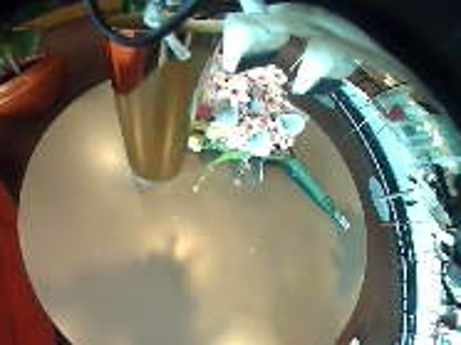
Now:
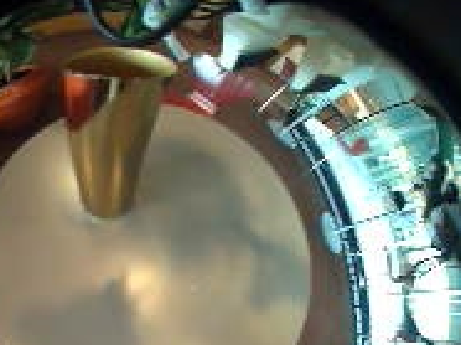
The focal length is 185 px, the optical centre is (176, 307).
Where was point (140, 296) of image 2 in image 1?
[193, 256]
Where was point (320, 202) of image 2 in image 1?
[366, 166]
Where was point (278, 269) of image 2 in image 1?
[334, 231]
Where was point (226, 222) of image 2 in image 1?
[279, 180]
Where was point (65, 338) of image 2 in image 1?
[122, 301]
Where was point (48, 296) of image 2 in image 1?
[103, 261]
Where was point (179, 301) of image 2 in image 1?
[235, 262]
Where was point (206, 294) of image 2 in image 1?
[262, 255]
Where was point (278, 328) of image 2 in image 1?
[334, 295]
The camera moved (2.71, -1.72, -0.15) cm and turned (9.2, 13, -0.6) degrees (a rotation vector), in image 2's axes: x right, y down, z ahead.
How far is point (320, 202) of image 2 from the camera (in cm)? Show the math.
Match in image 1: (366, 166)
Lens distortion: too large to triangulate
Depth ≈ 202.6 cm
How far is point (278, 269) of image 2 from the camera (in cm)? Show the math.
Match in image 1: (334, 231)
Lens distortion: too large to triangulate
Depth ≈ 48.0 cm
